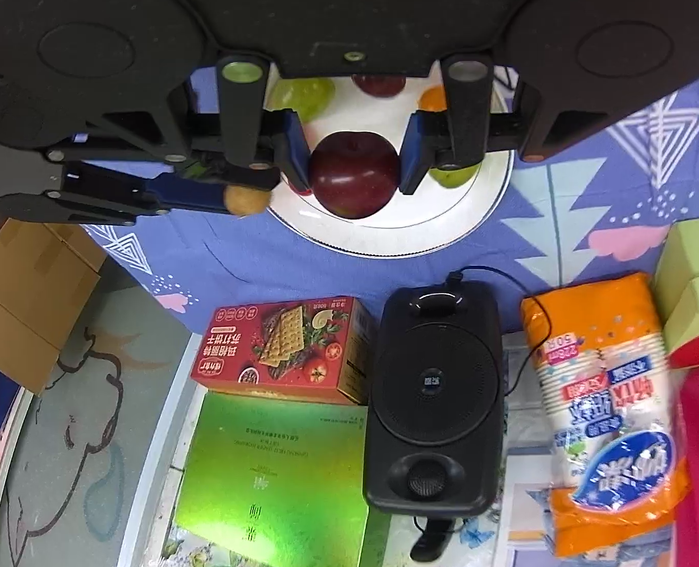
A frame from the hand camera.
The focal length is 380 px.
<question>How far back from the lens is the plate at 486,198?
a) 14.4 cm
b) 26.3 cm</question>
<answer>b) 26.3 cm</answer>
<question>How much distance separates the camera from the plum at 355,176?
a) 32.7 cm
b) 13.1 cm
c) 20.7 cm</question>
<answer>b) 13.1 cm</answer>
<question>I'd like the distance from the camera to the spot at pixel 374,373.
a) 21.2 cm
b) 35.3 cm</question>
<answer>b) 35.3 cm</answer>
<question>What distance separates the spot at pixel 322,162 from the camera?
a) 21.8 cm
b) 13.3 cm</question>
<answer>b) 13.3 cm</answer>
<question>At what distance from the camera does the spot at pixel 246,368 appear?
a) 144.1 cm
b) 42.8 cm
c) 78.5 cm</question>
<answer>b) 42.8 cm</answer>
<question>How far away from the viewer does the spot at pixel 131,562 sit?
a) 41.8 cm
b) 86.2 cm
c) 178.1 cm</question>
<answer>a) 41.8 cm</answer>
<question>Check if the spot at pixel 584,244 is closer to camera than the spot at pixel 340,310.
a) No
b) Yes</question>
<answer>b) Yes</answer>
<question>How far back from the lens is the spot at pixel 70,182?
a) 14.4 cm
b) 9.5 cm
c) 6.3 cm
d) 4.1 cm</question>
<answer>a) 14.4 cm</answer>
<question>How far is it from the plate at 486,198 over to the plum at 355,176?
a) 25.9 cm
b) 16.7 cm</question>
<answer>b) 16.7 cm</answer>
